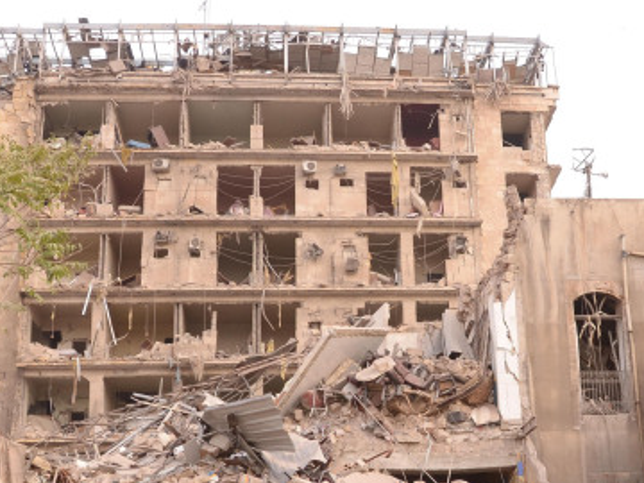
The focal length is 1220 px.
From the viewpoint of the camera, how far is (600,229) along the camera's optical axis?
27.6 m

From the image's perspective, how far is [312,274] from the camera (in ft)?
141

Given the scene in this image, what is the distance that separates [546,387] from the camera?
2630 centimetres

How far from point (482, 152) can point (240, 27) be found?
1046 centimetres

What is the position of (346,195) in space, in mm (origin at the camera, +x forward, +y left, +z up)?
(44667, -881, 1667)

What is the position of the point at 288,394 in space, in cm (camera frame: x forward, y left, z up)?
(2661, 72, -333)

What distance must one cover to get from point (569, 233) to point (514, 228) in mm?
1351

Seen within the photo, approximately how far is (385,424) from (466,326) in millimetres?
4786

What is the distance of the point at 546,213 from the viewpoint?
27409mm

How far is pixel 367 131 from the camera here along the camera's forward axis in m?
48.3

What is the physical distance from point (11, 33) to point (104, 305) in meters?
12.1

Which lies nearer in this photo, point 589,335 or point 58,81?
point 589,335

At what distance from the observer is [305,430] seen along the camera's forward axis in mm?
25787

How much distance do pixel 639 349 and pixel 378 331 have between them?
19.1 feet

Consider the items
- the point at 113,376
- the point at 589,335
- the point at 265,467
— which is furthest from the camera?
the point at 113,376

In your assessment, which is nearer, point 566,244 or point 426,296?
point 566,244

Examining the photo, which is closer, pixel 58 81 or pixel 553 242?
pixel 553 242

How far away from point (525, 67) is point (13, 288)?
21.9 metres

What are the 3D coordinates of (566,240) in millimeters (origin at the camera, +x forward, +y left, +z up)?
(27373, -5448, 21)

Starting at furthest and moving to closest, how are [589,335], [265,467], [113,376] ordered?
[113,376], [589,335], [265,467]

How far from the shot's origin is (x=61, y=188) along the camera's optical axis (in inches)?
681

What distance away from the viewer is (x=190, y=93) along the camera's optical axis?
45.4 meters

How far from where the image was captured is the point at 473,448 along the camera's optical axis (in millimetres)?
25893
